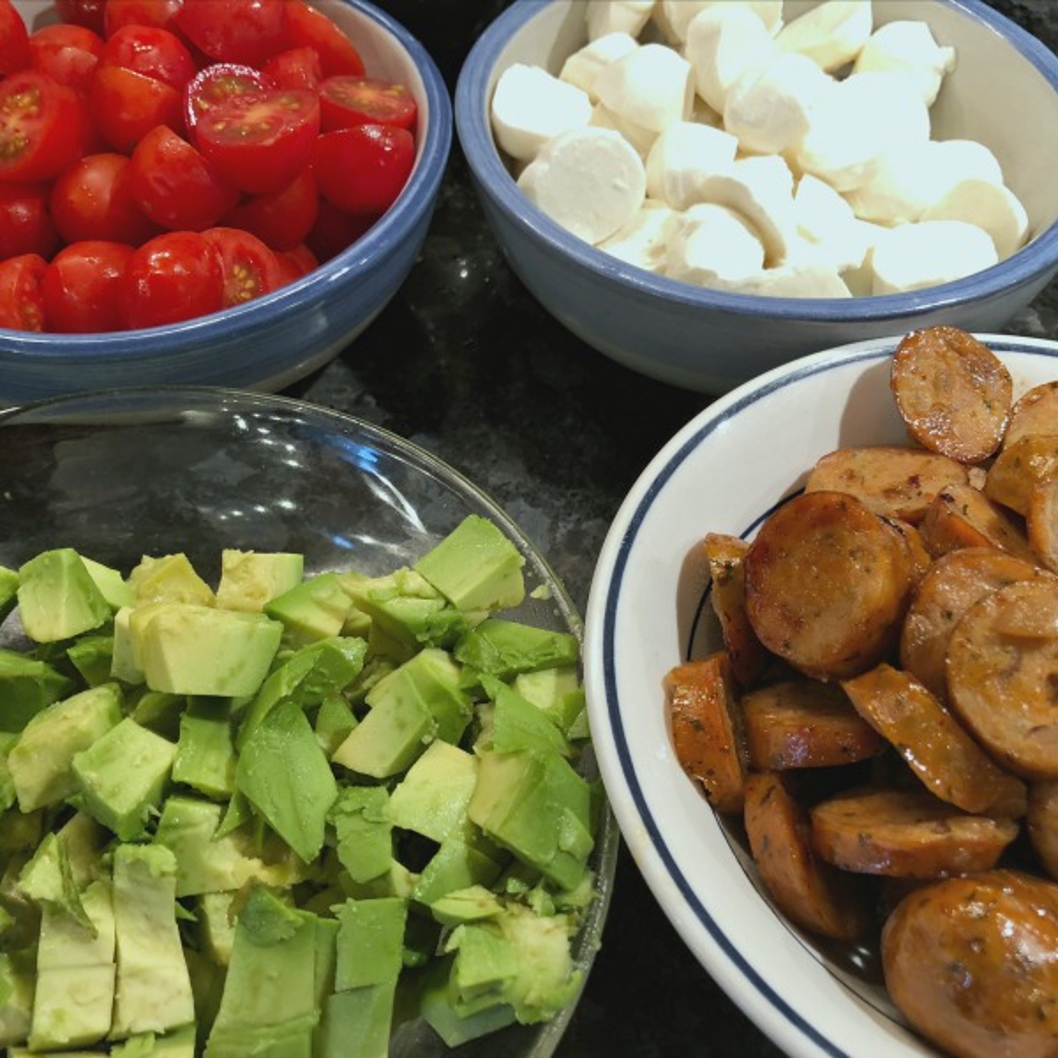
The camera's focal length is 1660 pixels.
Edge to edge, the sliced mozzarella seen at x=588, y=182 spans 1.1 in.
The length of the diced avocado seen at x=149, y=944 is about 1.2 in.
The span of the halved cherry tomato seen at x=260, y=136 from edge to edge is 1.0 in.
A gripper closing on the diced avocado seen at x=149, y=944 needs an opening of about 0.4 in.
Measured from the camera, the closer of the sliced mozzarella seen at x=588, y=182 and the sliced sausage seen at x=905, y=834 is the sliced sausage.
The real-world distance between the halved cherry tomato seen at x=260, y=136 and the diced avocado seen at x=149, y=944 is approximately 6.7 in.
